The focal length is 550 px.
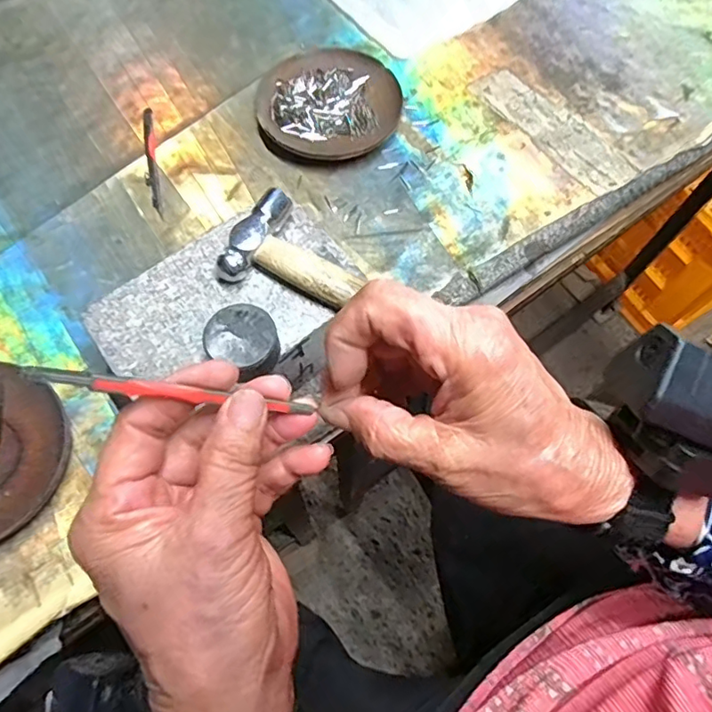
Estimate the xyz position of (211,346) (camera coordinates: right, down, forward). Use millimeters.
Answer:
(-75, -5, 283)

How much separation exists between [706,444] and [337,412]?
0.432 feet

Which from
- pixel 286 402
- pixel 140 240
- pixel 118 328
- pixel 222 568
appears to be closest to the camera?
pixel 222 568

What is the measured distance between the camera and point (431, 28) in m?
0.497

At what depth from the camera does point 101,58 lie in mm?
472

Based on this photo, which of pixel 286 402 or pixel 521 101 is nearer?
pixel 286 402

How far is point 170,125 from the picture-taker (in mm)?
439

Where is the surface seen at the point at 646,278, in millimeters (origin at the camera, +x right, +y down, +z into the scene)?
(497, -133, 937)

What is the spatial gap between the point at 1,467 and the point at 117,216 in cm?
19.3

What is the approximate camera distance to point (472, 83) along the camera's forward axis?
1.538 feet

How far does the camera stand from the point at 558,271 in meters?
0.417

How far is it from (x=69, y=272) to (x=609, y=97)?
1.497 feet

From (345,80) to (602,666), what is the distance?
1.456ft

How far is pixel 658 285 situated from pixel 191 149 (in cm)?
81.4

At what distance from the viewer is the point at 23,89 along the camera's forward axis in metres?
0.462

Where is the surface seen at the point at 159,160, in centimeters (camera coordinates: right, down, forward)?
(-15.2, -15.1, 42.4)

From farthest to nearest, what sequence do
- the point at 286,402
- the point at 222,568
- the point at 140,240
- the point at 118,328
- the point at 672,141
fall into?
the point at 672,141
the point at 140,240
the point at 118,328
the point at 286,402
the point at 222,568

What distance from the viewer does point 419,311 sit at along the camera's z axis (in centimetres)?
18.5

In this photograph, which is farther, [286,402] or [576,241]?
[576,241]

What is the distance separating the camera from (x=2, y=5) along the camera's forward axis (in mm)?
498

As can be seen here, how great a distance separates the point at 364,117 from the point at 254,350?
25.6cm

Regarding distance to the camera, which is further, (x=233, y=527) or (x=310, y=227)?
(x=310, y=227)

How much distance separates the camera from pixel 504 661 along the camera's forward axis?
12.08 inches
